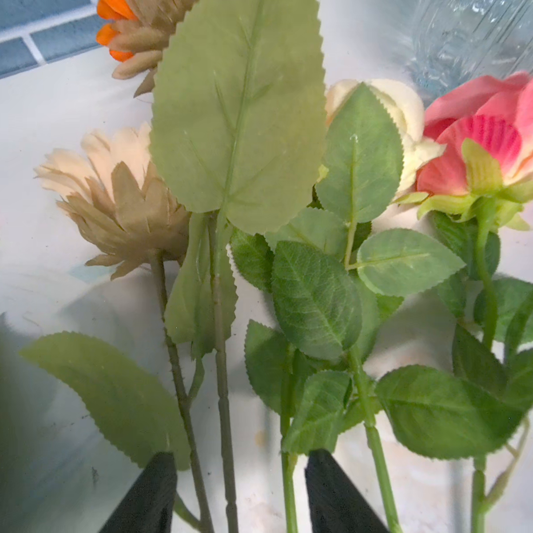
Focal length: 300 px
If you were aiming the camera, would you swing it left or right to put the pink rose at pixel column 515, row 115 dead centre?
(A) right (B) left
(A)

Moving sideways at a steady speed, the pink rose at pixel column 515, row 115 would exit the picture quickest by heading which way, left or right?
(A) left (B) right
(B)

